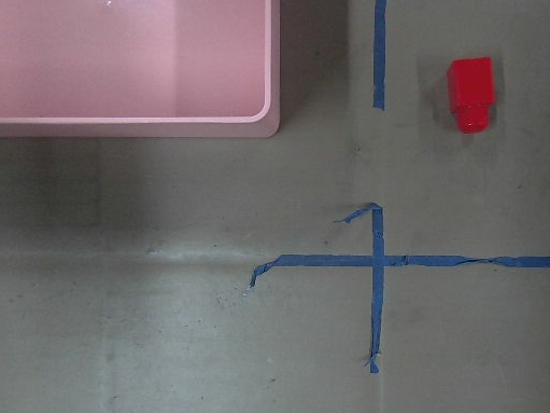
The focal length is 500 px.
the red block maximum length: 5.9 centimetres
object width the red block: 3.6 centimetres
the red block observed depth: 40.8 centimetres
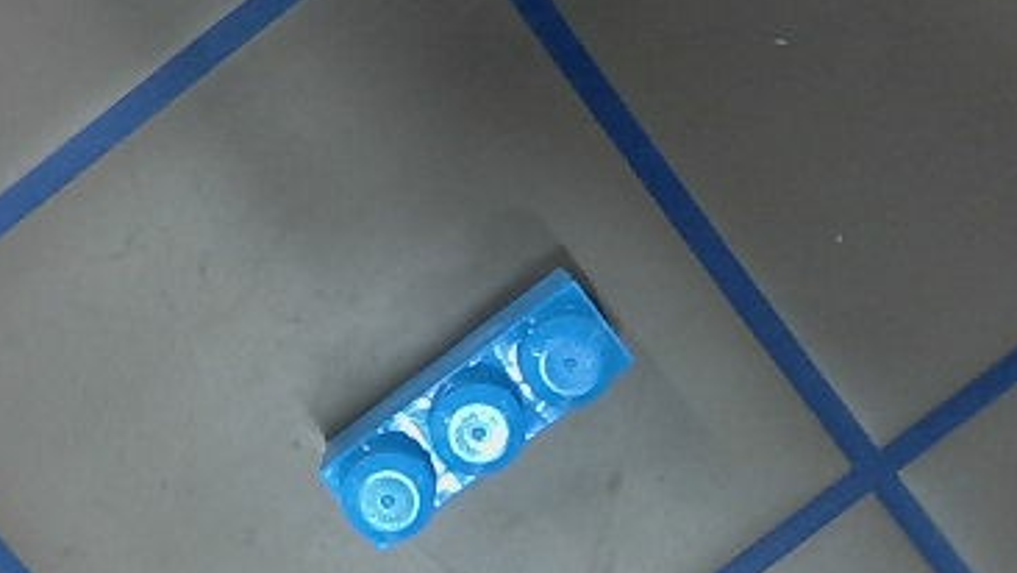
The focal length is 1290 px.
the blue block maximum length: 9.7 centimetres
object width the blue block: 3.8 centimetres
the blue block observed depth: 38.4 centimetres
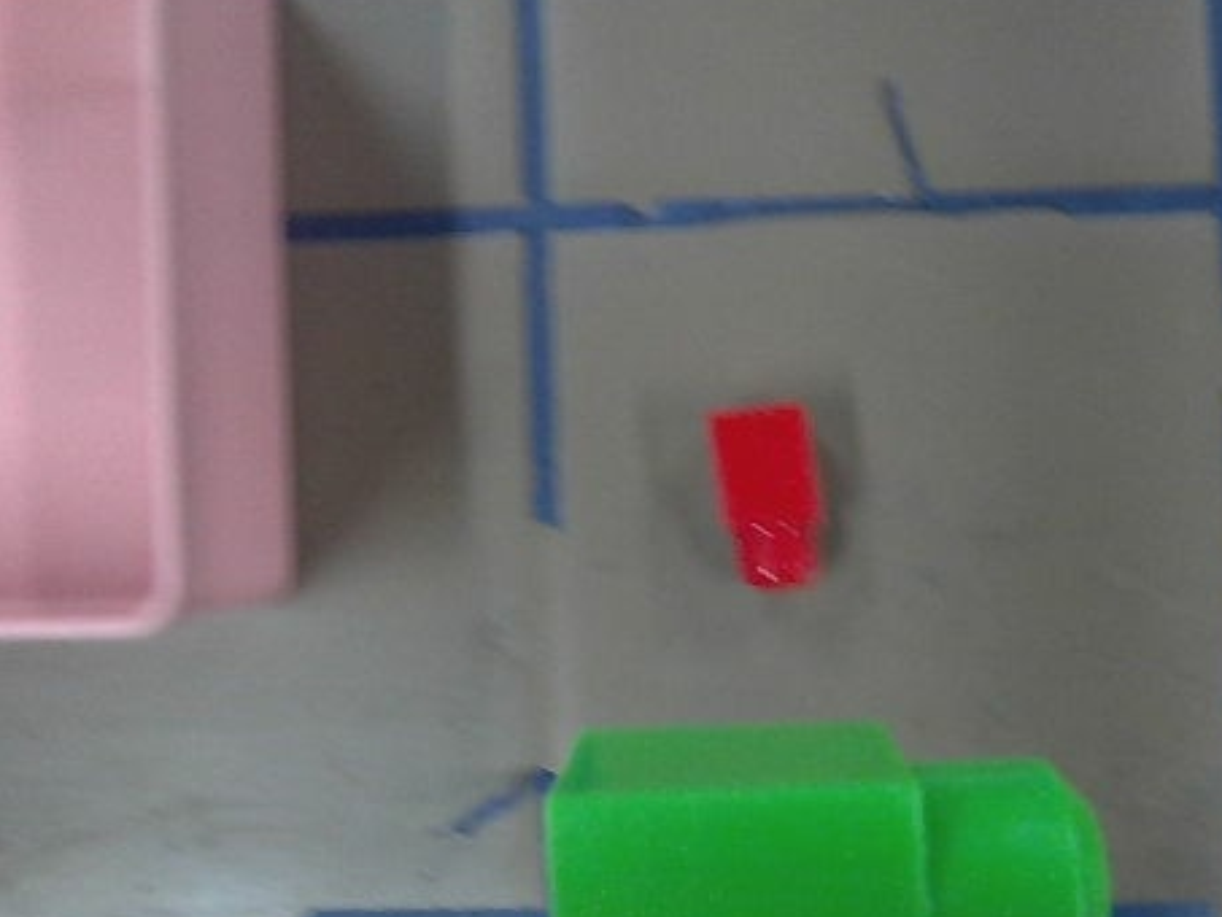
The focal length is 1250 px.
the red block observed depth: 39.6 centimetres
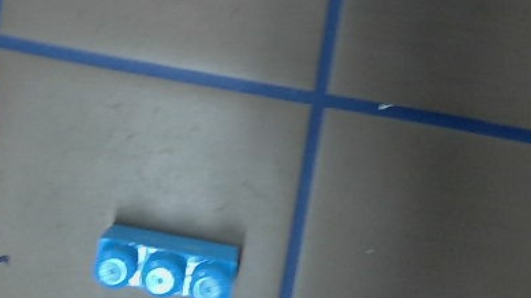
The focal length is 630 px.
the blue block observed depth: 42.5 centimetres
